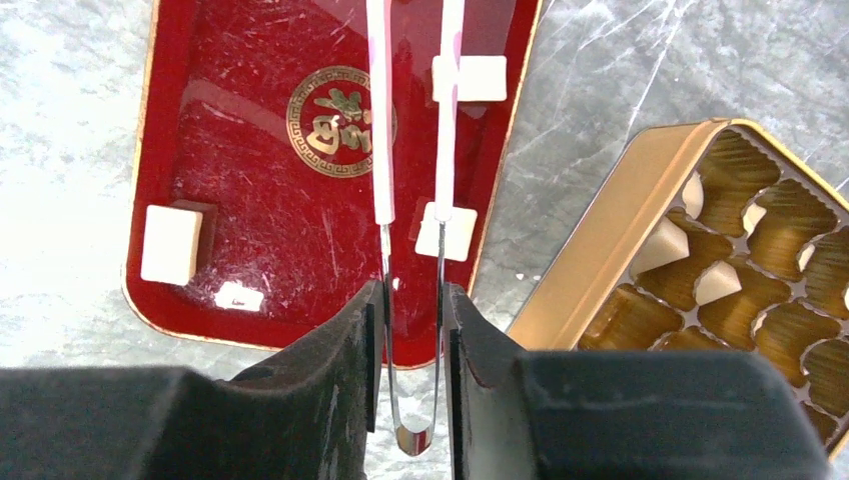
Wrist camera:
Question: Sorting the image centre and the gold tin seen at 700,265 by x descending, which comes first, the object or the centre?
Answer: the object

Question: Pushing it away from the image centre, which direction does the red tray seen at 257,64 go: left or right?
Answer: left

Question: Suppose you trimmed away the left half of the picture. Would most of the red tray seen at 257,64 remain?
Answer: no

